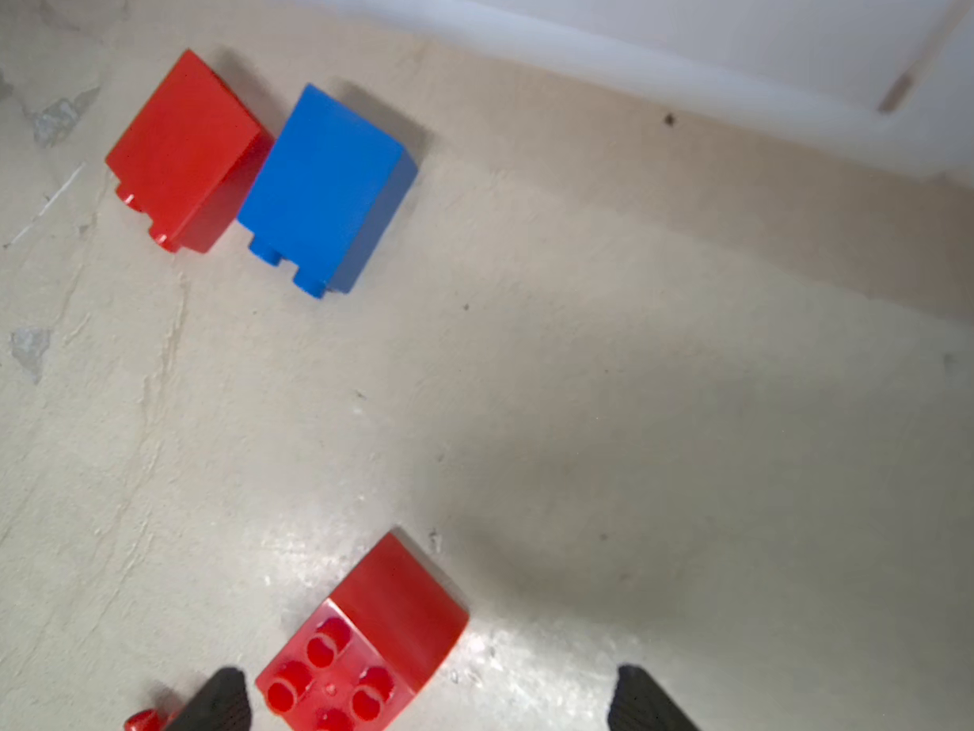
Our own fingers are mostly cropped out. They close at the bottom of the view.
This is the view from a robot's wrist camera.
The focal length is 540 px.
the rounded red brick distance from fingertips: 4.8 centimeters
